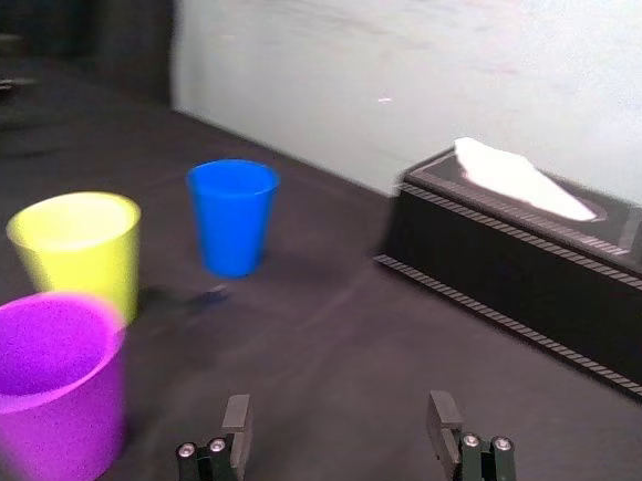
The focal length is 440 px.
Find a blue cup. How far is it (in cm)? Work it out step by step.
Position in the image: (225, 240)
Endpoints: (228, 159), (251, 271)
Size in the image = √((251 - 228)² + (271 - 159)²) = 114 px
Real size ≈ 9.5 cm
Depth = focal length · real size / size in the image = 440 · 9.5 / 114 = 36.7 cm
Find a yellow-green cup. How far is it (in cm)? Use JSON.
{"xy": [65, 262], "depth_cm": 24.1}
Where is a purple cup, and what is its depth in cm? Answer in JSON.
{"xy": [38, 365], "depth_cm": 21.8}
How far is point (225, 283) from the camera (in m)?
0.36
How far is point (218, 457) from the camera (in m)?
0.15
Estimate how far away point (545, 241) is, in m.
0.31
